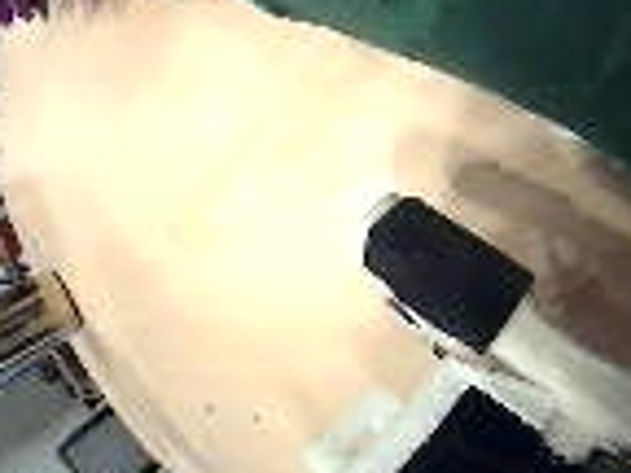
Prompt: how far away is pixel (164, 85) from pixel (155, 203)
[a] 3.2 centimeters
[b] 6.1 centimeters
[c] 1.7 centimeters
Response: b

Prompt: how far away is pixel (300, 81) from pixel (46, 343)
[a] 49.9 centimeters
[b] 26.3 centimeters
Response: a

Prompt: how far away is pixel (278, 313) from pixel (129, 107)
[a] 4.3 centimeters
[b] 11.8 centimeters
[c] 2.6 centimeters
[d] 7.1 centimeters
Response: b

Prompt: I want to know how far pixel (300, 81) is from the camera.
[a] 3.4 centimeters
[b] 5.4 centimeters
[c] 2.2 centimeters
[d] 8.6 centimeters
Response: d

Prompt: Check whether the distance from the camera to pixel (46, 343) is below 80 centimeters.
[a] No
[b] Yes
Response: b

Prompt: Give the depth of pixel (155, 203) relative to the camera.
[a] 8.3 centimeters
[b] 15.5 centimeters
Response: b

